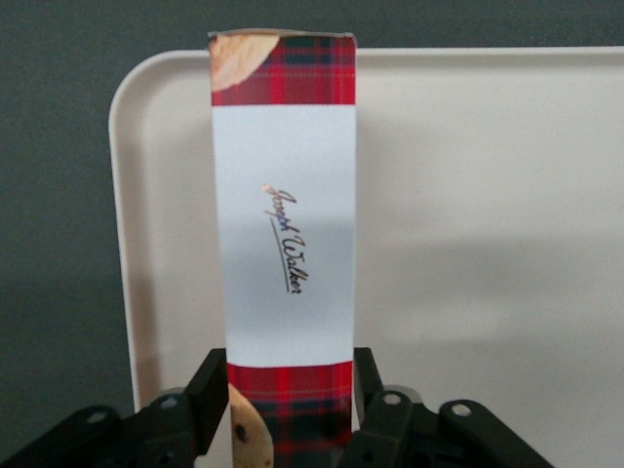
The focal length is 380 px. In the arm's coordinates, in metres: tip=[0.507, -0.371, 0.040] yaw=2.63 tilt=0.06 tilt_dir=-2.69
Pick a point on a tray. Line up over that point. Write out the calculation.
Tray: pixel (490, 161)
Going straight down, the gripper lands at: (286, 360)
Offset right in the image ≈ 0.104 m
Offset up in the image ≈ 0.086 m
Image right, in the arm's axes = (cos(yaw), sin(yaw)) = (cos(2.63), sin(2.63)) = (-0.872, 0.490)
Image up, in the arm's axes = (-sin(yaw), cos(yaw)) = (-0.490, -0.872)
Move = offset right × image right + offset up × image up = 0.104 × (-0.872, 0.490) + 0.086 × (-0.490, -0.872) = (-0.133, -0.024) m
Goal = tip + move = (0.507, -0.371) + (-0.133, -0.024) = (0.374, -0.395) m
Length of the move = √((-0.133)² + (-0.024)²) = 0.135 m
Lined up already (within 0.02 m)? 0.135 ≥ 0.02, so no
